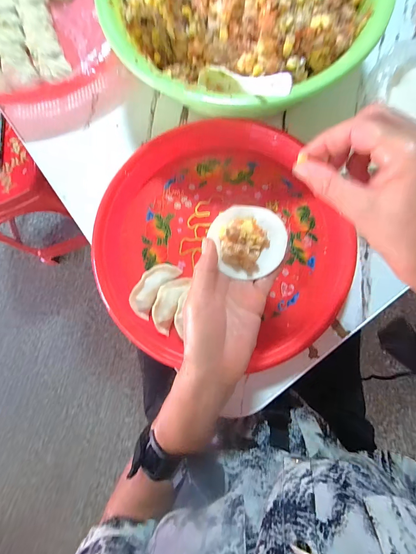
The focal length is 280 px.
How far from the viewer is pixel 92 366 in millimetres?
1025

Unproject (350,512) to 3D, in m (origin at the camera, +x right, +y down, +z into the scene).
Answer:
(0.104, 0.167, 0.209)

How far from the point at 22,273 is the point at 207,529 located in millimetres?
1143

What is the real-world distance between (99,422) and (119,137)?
956mm

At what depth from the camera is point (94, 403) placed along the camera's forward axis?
3.317 ft

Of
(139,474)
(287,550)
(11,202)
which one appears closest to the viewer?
(287,550)

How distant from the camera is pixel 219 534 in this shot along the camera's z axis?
211mm

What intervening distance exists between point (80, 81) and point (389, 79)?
1.289 ft

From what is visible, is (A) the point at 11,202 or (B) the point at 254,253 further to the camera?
(A) the point at 11,202

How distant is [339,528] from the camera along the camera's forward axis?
0.671ft

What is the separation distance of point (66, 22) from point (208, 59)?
263 mm

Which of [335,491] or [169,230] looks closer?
[335,491]

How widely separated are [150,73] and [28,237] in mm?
991

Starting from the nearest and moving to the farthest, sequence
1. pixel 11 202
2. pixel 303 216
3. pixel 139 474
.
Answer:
pixel 139 474, pixel 303 216, pixel 11 202

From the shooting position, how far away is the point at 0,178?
0.688 metres

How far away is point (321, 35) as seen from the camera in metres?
0.268

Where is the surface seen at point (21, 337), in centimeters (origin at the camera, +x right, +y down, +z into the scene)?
(-67.4, 20.9, 106.1)

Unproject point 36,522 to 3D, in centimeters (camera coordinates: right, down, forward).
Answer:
(-54.1, 77.3, 97.8)

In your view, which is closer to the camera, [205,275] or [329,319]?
[205,275]

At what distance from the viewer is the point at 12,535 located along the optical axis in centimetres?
97.2

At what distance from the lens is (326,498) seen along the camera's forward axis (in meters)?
0.221

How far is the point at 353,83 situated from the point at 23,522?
145.6 centimetres

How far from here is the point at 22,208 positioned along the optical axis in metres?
0.737
